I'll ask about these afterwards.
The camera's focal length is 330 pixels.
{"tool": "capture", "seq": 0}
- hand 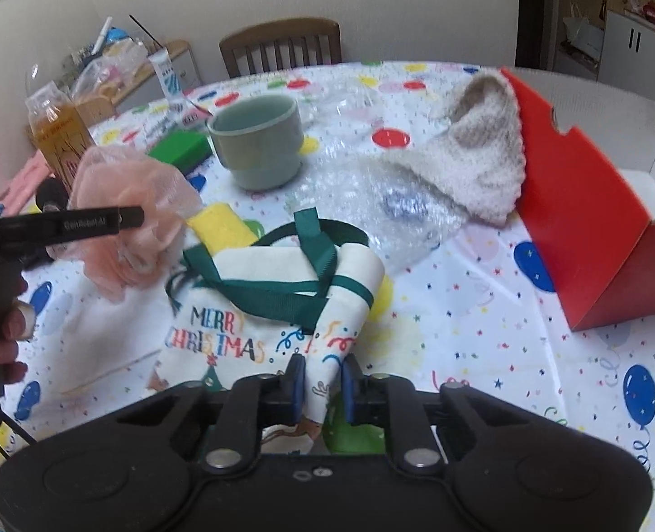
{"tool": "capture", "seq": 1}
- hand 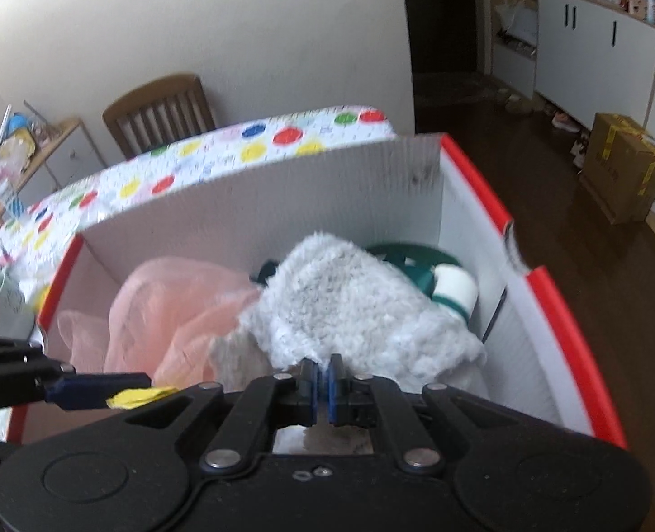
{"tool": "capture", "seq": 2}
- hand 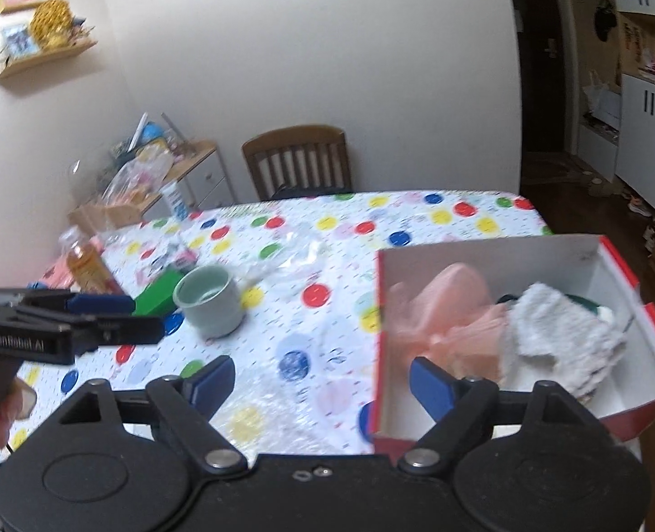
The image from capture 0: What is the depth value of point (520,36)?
~205.4 centimetres
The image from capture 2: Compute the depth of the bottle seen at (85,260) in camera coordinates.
~45.9 centimetres
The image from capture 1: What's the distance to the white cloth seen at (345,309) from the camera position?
~16.3 centimetres
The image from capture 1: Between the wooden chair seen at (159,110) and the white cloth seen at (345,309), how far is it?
~124.6 centimetres
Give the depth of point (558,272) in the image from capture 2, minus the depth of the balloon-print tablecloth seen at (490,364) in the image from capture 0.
14.7 centimetres
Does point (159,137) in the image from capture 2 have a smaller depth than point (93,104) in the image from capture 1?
Nope
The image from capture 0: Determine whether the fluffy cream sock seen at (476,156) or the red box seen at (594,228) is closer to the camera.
The red box
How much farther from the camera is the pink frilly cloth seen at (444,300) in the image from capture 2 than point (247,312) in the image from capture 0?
9.5 centimetres
